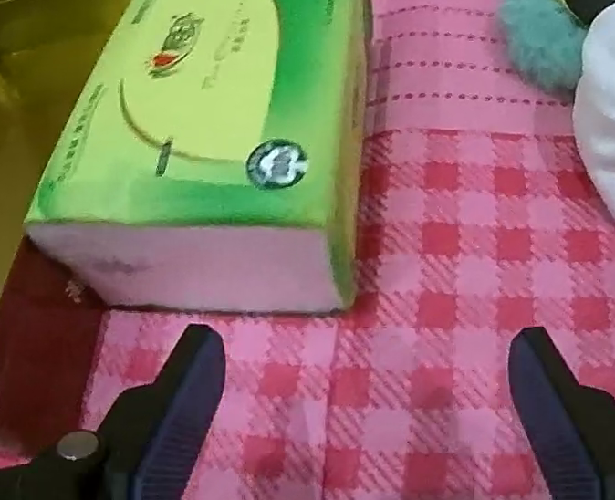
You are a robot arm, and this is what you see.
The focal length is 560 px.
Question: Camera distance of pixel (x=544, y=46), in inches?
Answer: 7.8 inches from the camera.

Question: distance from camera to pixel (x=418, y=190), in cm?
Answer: It's roughly 19.3 centimetres from the lens.

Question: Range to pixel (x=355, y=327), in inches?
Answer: Pixel (x=355, y=327) sits about 6.8 inches away.

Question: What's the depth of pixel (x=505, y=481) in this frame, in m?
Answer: Estimated at 0.141 metres.

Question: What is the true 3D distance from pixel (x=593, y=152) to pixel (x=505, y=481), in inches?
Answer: Close to 4.2 inches.

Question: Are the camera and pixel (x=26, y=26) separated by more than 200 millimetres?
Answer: Yes.

